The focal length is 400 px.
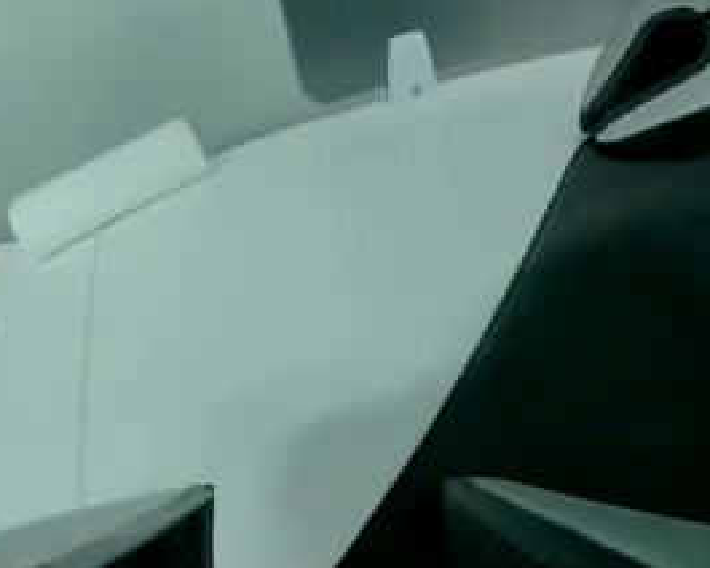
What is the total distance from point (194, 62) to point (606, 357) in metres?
0.58

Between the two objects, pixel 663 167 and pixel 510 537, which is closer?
pixel 510 537

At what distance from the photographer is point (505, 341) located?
0.503 feet

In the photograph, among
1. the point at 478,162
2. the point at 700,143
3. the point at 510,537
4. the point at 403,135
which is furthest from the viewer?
the point at 403,135

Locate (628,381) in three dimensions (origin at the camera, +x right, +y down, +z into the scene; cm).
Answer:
(9.9, 3.5, 13.0)

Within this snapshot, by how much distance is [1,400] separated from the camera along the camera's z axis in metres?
0.17

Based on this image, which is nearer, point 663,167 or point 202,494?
point 202,494

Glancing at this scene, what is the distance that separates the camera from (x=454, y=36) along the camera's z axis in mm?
334

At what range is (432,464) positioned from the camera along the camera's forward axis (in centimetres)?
12.5

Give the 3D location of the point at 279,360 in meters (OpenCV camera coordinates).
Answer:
(-0.032, 0.033, 0.171)

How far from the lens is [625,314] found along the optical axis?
149mm

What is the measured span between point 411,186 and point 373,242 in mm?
57

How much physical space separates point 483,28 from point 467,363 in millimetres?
339

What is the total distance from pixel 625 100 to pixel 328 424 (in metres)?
0.24

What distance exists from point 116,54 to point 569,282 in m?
0.57

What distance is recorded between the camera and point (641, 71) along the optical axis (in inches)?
7.80

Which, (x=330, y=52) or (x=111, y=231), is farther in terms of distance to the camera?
(x=330, y=52)

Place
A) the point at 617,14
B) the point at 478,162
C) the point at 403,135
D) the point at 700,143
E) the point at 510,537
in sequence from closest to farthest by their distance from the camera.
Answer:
the point at 510,537, the point at 700,143, the point at 478,162, the point at 403,135, the point at 617,14

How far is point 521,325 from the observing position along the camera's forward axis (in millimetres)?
157

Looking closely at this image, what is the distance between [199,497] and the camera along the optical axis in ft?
0.26

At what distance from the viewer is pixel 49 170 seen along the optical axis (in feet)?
1.60

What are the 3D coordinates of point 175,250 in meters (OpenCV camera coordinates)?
(-0.114, -0.022, 0.243)

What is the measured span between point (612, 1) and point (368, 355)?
504mm
